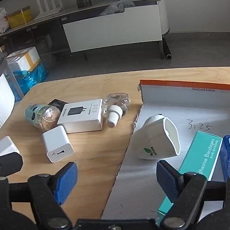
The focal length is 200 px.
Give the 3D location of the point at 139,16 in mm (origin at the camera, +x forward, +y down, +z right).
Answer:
(1032, -564, 136)

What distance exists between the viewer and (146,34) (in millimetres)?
1111

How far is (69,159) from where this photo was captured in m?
0.292

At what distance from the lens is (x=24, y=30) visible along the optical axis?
129.4 cm

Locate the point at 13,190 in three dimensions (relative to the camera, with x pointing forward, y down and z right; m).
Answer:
(0.081, 0.036, -0.049)

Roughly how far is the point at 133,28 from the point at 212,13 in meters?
0.775

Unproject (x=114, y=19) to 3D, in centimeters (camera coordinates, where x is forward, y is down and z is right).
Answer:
(105.7, -55.5, -0.5)

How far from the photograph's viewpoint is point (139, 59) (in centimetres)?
136.6

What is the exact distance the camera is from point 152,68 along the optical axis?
1238mm

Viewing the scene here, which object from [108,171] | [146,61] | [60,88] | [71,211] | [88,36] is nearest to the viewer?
[71,211]

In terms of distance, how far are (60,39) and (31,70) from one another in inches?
17.08

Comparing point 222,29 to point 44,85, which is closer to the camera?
point 44,85

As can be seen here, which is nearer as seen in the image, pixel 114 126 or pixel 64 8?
pixel 114 126

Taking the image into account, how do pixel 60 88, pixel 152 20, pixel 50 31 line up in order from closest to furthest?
pixel 60 88, pixel 152 20, pixel 50 31

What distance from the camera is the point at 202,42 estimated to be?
1434 millimetres

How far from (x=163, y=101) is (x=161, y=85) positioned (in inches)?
1.21

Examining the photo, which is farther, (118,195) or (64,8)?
(64,8)

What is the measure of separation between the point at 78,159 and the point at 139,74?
25.6cm

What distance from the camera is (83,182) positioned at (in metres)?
0.257

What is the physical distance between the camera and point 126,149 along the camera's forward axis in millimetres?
289

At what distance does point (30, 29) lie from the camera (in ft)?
4.128

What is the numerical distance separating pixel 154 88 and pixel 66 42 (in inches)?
52.43

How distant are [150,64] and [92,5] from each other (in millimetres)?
558
